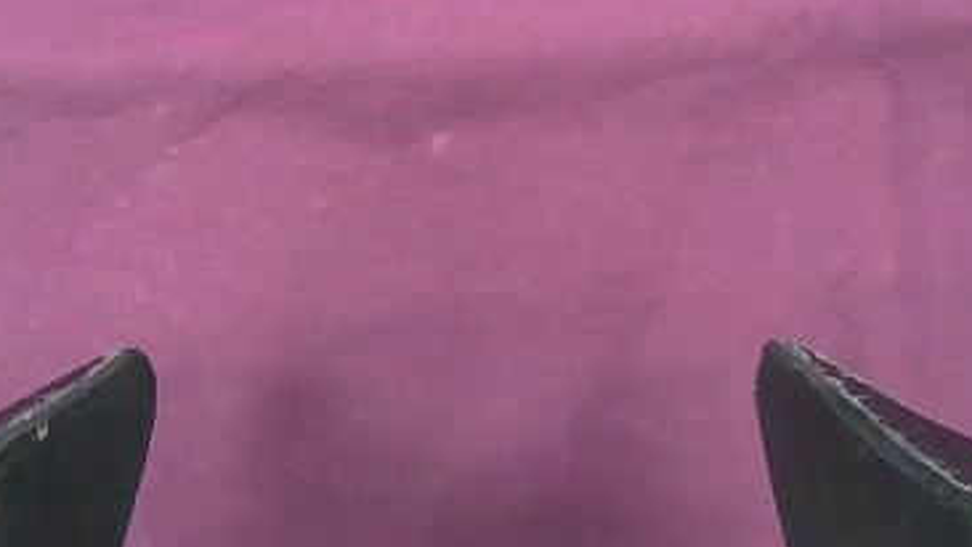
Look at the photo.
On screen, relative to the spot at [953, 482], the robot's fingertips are higher.
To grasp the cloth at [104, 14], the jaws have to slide left.
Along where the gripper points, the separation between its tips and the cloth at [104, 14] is 7.2 centimeters.
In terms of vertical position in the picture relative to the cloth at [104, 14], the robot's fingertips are further down.
